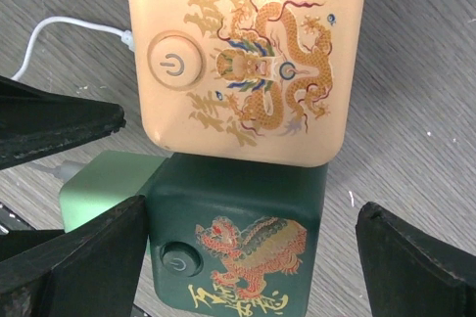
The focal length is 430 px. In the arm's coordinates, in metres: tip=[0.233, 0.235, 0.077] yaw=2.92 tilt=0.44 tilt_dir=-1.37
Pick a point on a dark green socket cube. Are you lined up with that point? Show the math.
Dark green socket cube: at (234, 208)
Spot straight below the gripper: (250, 209)
Offset right in the image: about -0.001 m
Offset up in the image: about 0.012 m
Image right, in the arm's axes = (cos(yaw), sin(yaw)) = (cos(2.92), sin(2.92)) = (-0.976, 0.220)
Image up, in the arm's axes = (-sin(yaw), cos(yaw)) = (-0.220, -0.976)
Move = offset right * image right + offset up * image up = -0.001 * (-0.976, 0.220) + 0.012 * (-0.220, -0.976) = (-0.002, -0.012) m
Target = tip + move = (0.233, 0.235) + (-0.002, -0.012) = (0.231, 0.223) m
Length of the move = sqrt((-0.002)^2 + (-0.012)^2) = 0.012 m
Lined up (within 0.02 m)? 0.012 < 0.02, so yes
